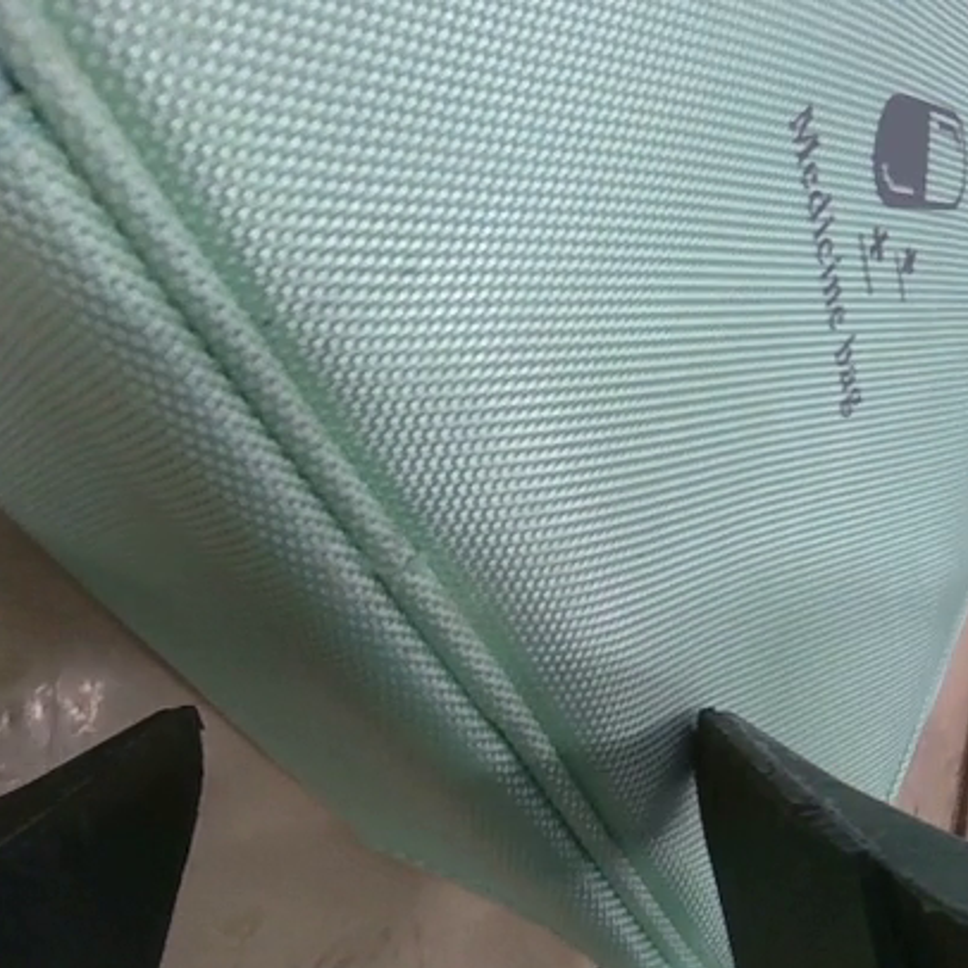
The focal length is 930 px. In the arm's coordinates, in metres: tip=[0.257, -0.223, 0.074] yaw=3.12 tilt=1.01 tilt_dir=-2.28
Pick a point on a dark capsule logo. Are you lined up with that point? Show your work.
Dark capsule logo: pixel (921, 137)
Going straight down, the gripper lands at: (443, 733)
Offset right in the picture ≈ 0.089 m
Offset up in the picture ≈ 0.104 m
Picture right, in the arm's axes = (cos(yaw), sin(yaw)) = (cos(3.12), sin(3.12)) = (-1.000, 0.022)
Picture up, in the arm's axes = (-sin(yaw), cos(yaw)) = (-0.022, -1.000)
Move = offset right × picture right + offset up × picture up = 0.089 × (-1.000, 0.022) + 0.104 × (-0.022, -1.000) = (-0.091, -0.102) m
Goal = tip + move = (0.257, -0.223) + (-0.091, -0.102) = (0.166, -0.325) m
Length of the move = √((-0.091)² + (-0.102)²) = 0.137 m
Lined up (within 0.02 m)? 0.137 ≥ 0.02, so no
